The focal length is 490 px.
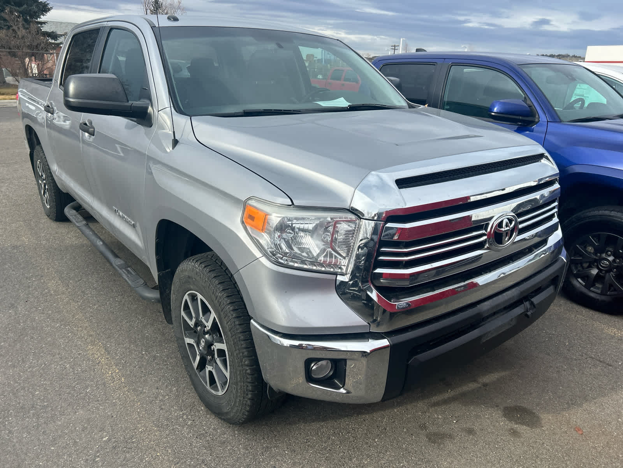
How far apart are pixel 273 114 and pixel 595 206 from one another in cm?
243

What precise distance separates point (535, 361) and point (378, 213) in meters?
1.87

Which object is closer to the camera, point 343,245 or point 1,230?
point 343,245

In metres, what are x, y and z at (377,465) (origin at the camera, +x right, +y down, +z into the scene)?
(0.29, 1.02, 2.18)

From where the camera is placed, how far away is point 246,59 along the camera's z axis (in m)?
2.94

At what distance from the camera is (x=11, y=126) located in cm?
1312

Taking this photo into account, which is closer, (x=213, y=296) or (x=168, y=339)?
(x=213, y=296)

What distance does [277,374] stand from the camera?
1.93m

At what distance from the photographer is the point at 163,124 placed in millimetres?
2520

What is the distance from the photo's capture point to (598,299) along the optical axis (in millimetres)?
3543

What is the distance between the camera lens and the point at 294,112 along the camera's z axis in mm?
2754

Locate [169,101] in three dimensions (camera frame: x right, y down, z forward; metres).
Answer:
(-0.73, -0.68, 2.55)

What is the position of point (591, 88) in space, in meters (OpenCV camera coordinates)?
(2.45, -1.27, 4.33)

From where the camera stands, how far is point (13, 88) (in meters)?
26.7

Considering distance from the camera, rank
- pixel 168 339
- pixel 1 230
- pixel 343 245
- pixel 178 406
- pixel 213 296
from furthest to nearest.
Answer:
pixel 1 230
pixel 168 339
pixel 178 406
pixel 213 296
pixel 343 245

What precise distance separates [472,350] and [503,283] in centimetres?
33

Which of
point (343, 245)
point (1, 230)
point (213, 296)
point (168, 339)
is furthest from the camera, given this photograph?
point (1, 230)

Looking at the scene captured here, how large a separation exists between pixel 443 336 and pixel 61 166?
3.62 m

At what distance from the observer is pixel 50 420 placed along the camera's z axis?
241 cm

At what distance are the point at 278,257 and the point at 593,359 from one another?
7.51 ft

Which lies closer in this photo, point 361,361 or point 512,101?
point 361,361

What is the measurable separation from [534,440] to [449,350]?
0.76 m

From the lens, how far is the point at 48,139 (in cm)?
443
